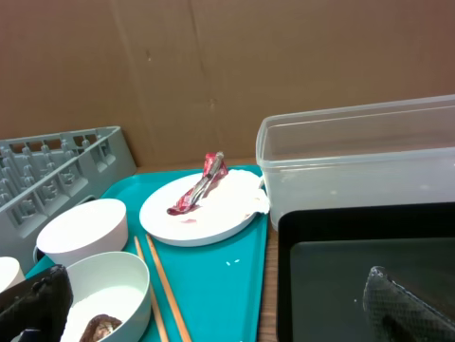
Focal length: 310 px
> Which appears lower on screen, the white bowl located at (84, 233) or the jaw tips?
The jaw tips.
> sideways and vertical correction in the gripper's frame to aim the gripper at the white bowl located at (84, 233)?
Left by 7.6 inches / down by 7.8 inches.
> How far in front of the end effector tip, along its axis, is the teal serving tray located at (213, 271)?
8.1 inches.
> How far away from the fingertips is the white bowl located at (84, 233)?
16.0 inches.
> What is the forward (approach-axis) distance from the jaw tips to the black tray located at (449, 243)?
7.7 inches.
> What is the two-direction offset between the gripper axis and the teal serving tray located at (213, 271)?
Left by 0.2 inches / down by 7.3 inches.
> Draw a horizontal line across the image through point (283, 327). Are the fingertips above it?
Yes.
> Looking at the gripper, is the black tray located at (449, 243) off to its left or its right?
Right.
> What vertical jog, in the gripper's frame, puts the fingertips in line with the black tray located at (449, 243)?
Down by 5.4 inches.
